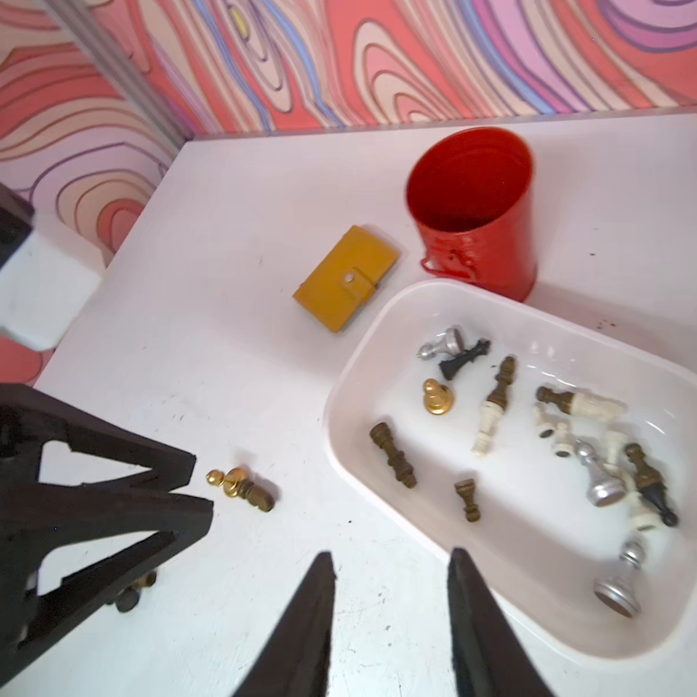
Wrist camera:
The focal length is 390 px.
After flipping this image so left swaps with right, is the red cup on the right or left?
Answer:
Left
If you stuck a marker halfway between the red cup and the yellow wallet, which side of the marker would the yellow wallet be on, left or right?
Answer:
Left
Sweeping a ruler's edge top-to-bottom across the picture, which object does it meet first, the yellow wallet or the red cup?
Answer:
The red cup
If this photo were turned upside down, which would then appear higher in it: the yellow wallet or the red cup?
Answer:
The yellow wallet
